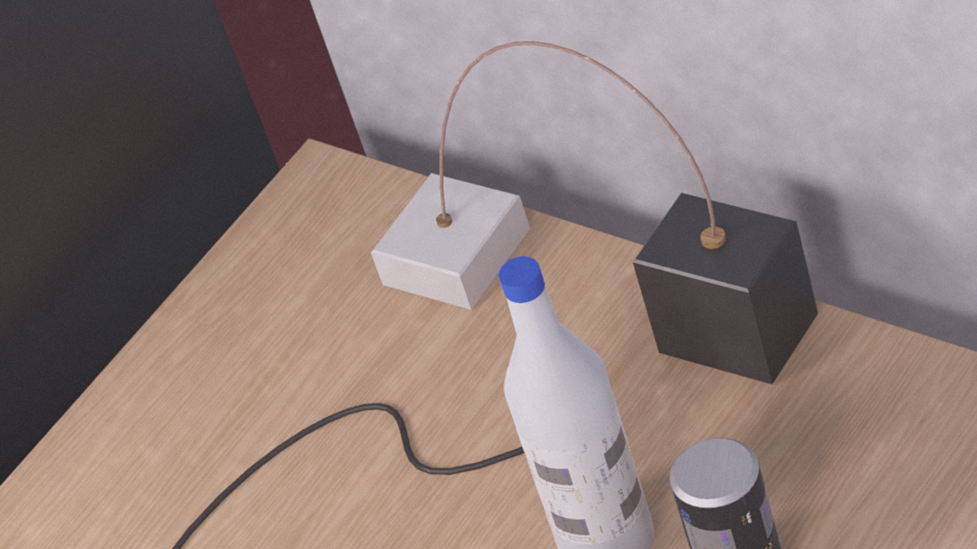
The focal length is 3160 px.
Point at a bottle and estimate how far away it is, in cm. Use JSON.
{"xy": [570, 425], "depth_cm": 230.0}
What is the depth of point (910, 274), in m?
2.59
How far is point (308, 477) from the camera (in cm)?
256.6
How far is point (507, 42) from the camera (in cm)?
269.0
